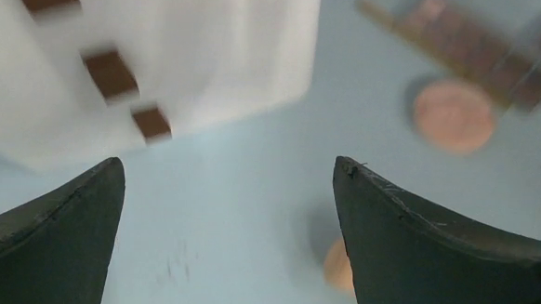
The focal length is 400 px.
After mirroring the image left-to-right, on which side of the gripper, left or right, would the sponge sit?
left
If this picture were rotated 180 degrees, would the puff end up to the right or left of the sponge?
left
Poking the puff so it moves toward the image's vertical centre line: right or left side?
right
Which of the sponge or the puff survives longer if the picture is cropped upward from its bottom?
the puff
